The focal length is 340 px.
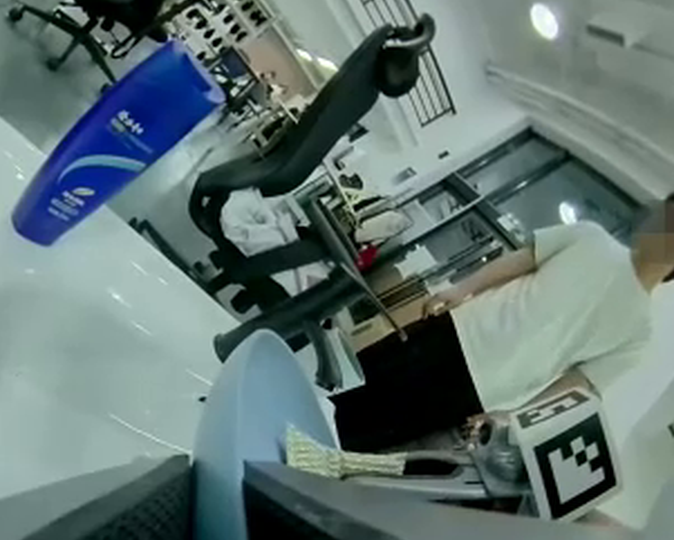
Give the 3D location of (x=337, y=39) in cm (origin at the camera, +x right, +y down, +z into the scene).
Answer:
(22.5, -356.7, 498.4)

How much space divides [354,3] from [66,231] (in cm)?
593.0

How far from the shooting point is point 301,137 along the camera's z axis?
2.644ft

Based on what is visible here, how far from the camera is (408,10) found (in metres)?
4.920

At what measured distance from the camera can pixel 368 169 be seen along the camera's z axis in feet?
20.143

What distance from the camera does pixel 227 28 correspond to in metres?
4.342

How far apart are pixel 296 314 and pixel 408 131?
6441 mm

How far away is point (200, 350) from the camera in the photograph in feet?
1.142

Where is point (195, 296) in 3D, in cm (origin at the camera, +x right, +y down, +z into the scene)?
(-16.3, 3.1, 37.5)

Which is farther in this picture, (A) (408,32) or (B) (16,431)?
(A) (408,32)

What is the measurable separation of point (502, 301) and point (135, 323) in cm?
109.7

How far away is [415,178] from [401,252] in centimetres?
140.9

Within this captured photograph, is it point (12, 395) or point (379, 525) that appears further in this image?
point (12, 395)

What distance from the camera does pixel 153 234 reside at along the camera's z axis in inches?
42.13

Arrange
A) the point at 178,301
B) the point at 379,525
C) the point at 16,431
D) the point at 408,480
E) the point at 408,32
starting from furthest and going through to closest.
the point at 408,32, the point at 178,301, the point at 408,480, the point at 16,431, the point at 379,525

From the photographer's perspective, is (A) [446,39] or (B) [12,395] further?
(A) [446,39]

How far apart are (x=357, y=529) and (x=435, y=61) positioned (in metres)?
6.721

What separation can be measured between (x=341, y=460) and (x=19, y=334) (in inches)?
10.09

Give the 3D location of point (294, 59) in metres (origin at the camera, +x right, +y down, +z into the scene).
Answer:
(-0.446, -3.202, 4.841)

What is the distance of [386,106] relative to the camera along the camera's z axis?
19.236 ft

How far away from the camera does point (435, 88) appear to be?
19.241ft

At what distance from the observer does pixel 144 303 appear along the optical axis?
0.288m

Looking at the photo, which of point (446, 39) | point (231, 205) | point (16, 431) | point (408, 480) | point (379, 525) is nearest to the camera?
point (379, 525)
